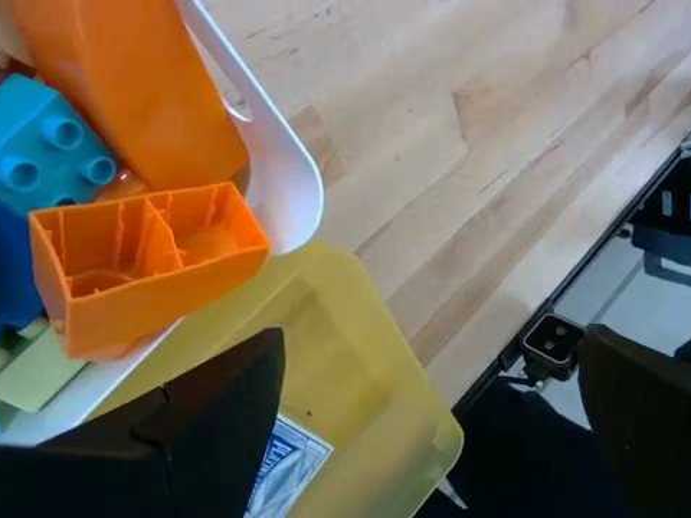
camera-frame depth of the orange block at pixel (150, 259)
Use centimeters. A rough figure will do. 16
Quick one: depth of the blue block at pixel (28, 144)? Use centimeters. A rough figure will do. 13
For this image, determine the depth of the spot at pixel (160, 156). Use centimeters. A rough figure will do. 16
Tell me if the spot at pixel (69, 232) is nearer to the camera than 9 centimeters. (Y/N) N
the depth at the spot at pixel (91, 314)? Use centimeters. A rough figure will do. 14
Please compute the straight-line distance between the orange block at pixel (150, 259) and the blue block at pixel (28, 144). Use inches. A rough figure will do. 2
